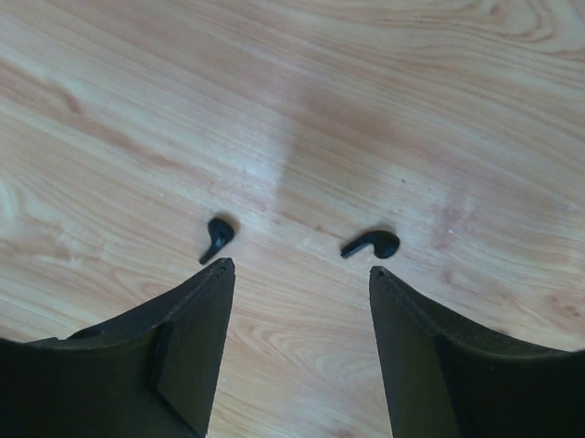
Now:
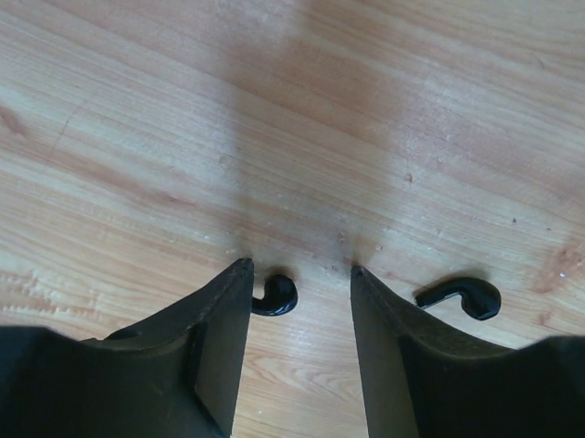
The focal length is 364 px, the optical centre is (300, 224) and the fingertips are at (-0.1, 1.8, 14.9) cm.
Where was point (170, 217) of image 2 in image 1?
[162, 175]
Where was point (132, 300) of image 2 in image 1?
[128, 250]
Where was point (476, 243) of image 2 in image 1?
[378, 200]
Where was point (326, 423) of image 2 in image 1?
[282, 396]
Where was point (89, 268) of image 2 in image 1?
[102, 219]
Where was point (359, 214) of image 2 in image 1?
[292, 174]
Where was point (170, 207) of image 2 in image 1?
[163, 167]
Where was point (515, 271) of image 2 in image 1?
[414, 227]
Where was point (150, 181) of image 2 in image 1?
[152, 147]
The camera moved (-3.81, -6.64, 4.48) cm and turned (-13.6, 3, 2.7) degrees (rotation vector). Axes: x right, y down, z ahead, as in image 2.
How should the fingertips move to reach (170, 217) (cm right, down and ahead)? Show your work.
Match in image 1: (162, 175)
Lens distortion: small
With the camera's turn undone = (162, 175) rotated by (13.6, -3, -2.7) degrees = (126, 88)
Parallax in y = 88 - 217 = -129 px
Pixels from centre = 88 - 224 = -136 px
Depth = (focal length * move down - pixels from centre * move ahead) / parallax = (364 * (-6.64) - (-136) * 4.48) / (-129) = (-2416.96 - (-609.28)) / (-129) = -1807.68 / (-129) = 14.0 cm
Right of the camera = (x - centre x) * depth / focal length = (170 - 300) * 14.0 / 364 = -5.0 cm
Down from the camera = (y - centre y) * depth / focal length = (217 - 224) * 14.0 / 364 = -0.3 cm
From the fingertips = (right, down, depth) - fingertips = (-5.0, -0.3, 14.0) - (-0.1, 1.8, 14.9) = (-4.9, -2.1, -0.9) cm
Between the fingers? no
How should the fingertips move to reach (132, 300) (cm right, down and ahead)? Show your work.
Match in image 1: (128, 250)
Lens distortion: small
With the camera's turn undone = (128, 250) rotated by (13.6, -3, -2.7) degrees = (102, 171)
Parallax in y = 171 - 300 = -129 px
Pixels from centre = 171 - 224 = -53 px
Depth = (focal length * move down - pixels from centre * move ahead) / parallax = (364 * (-6.64) - (-53) * 4.48) / (-129) = (-2416.96 - (-237.44)) / (-129) = -2179.52 / (-129) = 16.9 cm
Right of the camera = (x - centre x) * depth / focal length = (132 - 300) * 16.9 / 364 = -7.8 cm
Down from the camera = (y - centre y) * depth / focal length = (300 - 224) * 16.9 / 364 = 3.5 cm
From the fingertips = (right, down, depth) - fingertips = (-7.8, 3.5, 16.9) - (-0.1, 1.8, 14.9) = (-7.7, 1.7, 2.0) cm
Between the fingers? no
